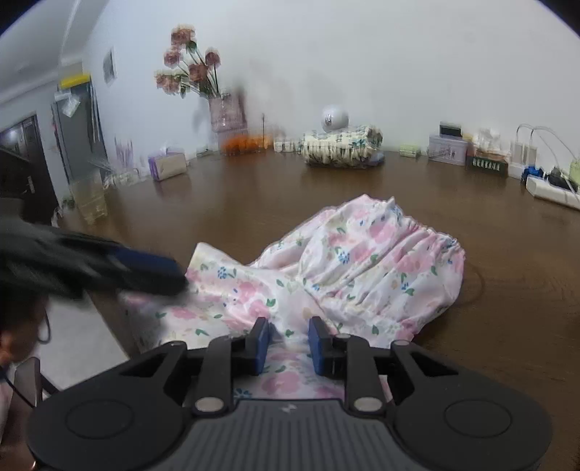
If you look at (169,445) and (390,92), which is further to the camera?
(390,92)

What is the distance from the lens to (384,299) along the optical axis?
0.143 m

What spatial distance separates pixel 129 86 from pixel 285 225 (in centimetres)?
221.2

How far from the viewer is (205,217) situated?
39.6 centimetres

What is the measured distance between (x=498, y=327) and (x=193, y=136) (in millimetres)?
1554

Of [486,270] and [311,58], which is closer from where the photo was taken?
[486,270]

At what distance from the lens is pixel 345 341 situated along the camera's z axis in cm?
9.4

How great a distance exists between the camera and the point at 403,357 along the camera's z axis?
7.6cm

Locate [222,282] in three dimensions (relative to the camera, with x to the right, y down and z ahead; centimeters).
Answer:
(-4.4, 1.3, 17.4)

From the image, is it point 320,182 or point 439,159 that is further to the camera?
point 439,159

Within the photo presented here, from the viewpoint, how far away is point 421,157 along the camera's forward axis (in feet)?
2.026

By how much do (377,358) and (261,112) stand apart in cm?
109.2

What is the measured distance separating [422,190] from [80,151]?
134.26 inches

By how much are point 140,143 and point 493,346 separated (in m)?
2.344

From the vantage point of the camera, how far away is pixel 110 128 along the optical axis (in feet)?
6.938

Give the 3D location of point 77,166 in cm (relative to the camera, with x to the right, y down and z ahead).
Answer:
(-243.2, -110.6, 225.4)

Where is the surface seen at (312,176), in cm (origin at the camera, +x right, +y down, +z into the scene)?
(4.7, -16.7, 51.1)

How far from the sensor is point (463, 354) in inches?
5.55

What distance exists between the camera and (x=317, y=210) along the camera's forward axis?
362 mm

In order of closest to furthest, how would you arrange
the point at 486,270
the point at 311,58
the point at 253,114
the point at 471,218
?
the point at 486,270, the point at 471,218, the point at 311,58, the point at 253,114

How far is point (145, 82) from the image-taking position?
1385mm

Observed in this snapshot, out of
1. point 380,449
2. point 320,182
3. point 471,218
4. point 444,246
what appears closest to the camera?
point 380,449

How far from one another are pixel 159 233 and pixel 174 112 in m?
1.375
